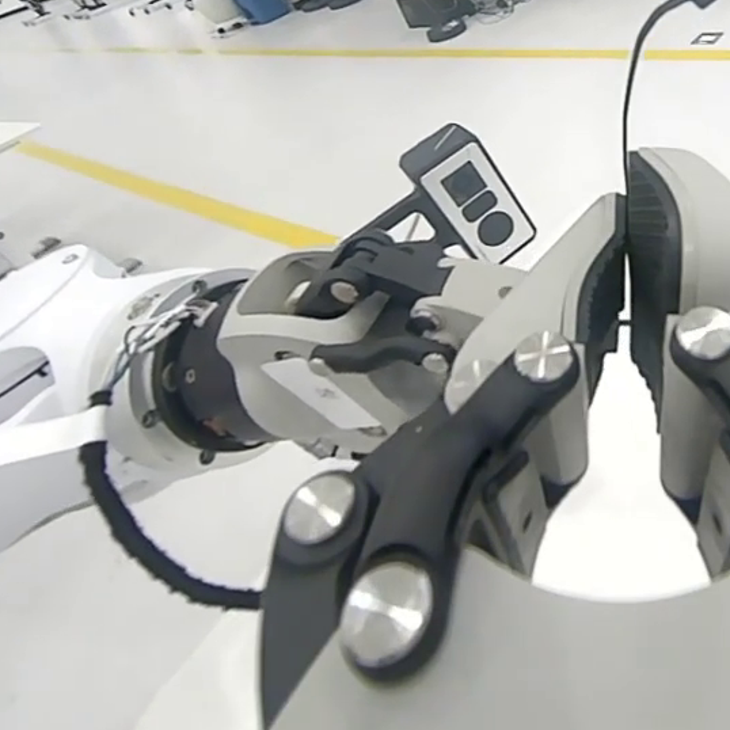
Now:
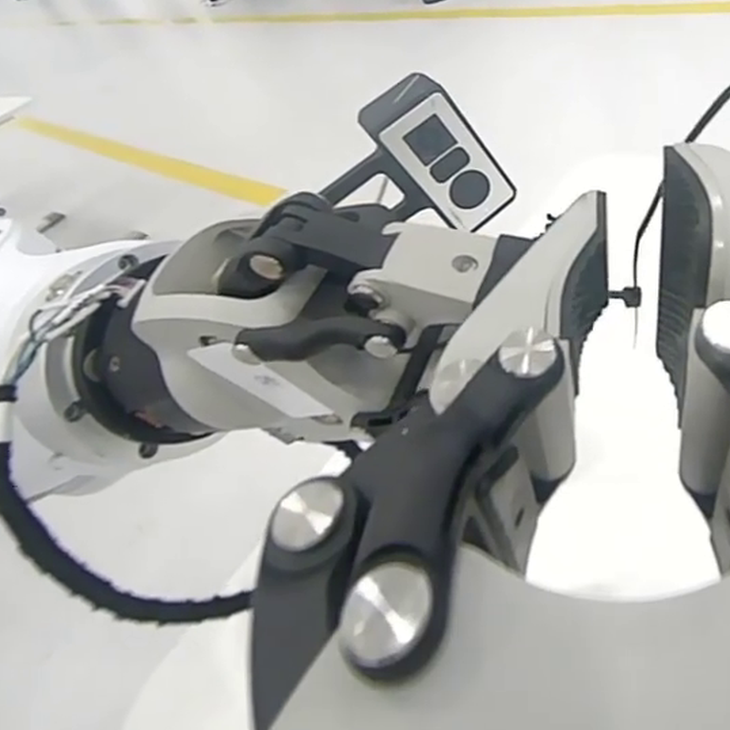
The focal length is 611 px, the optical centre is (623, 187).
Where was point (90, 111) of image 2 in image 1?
[92, 137]
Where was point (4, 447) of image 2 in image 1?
[102, 444]
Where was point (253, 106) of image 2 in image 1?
[255, 137]
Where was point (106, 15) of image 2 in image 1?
[113, 43]
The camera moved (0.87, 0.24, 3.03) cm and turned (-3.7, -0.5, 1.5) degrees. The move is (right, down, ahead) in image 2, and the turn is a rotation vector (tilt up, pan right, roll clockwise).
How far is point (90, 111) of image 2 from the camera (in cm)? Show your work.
In image 1: (92, 137)
Lens distortion: small
Corrected for the turn = (92, 137) rotated by (3.7, 0.5, -1.5) degrees = (96, 111)
Shift in x = 96 - 90 = 6 px, too small to triangulate
Depth ≈ 365.0 cm
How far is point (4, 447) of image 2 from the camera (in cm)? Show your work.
In image 1: (102, 444)
Lens distortion: small
Corrected for the turn = (102, 444) rotated by (3.7, 0.5, -1.5) degrees = (130, 410)
Shift in x = 130 - 4 = 126 px
Pixels from centre = 130 - 623 = -493 px
Depth = (focal length * move right - pixels from centre * move ahead) / shift = (611 * 0.87 - (-493) * 3.03) / 126 = (531.57 - (-1493.79)) / 126 = 2025.36 / 126 = 16.1 cm
